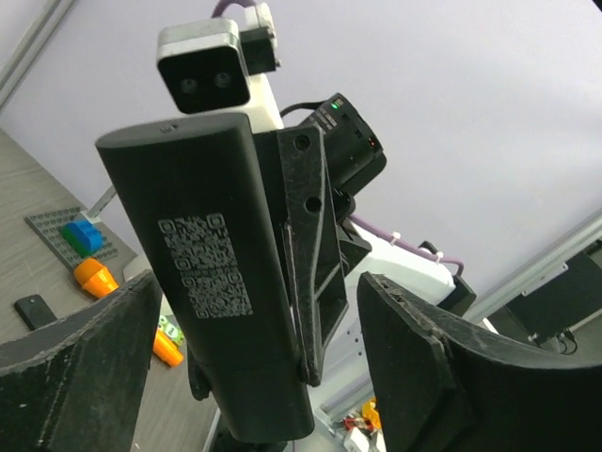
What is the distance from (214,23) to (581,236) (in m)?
0.866

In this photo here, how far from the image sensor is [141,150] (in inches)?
3.81

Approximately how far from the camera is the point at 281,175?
0.209 meters

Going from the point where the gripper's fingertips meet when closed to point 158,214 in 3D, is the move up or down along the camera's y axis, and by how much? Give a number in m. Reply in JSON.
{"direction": "up", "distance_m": 0.022}

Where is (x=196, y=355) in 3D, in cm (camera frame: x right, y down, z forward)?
(-3.9, 4.8, 14.7)

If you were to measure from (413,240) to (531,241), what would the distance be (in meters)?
0.234

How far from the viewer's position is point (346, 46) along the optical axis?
2.477 ft

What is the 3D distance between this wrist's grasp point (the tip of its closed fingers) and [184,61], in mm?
117

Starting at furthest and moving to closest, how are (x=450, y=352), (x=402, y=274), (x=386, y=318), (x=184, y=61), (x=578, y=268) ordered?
1. (x=578, y=268)
2. (x=402, y=274)
3. (x=184, y=61)
4. (x=386, y=318)
5. (x=450, y=352)

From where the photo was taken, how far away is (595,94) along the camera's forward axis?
2.506 ft

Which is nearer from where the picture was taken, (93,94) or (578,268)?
(93,94)

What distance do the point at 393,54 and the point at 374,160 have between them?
0.535 meters

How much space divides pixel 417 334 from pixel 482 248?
0.835m

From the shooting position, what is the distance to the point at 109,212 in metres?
0.852

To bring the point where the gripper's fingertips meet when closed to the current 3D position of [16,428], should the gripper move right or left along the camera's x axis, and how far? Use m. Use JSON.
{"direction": "left", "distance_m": 0.029}

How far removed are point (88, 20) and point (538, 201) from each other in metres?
0.944

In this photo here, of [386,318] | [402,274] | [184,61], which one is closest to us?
[386,318]

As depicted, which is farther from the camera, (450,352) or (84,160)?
(84,160)

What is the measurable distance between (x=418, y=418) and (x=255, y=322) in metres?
0.060

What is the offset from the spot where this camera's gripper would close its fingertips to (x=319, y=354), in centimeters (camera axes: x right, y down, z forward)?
(2.1, 3.5, 2.2)

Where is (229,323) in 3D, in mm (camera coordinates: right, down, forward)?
(-24, 33, 135)

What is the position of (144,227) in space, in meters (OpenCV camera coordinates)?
(-0.044, 0.000, 0.110)

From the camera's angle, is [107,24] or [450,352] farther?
[107,24]

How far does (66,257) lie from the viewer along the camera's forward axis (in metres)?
0.664

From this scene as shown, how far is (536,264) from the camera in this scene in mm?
849

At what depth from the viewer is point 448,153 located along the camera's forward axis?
0.804 metres

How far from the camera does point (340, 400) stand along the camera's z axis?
87.9cm
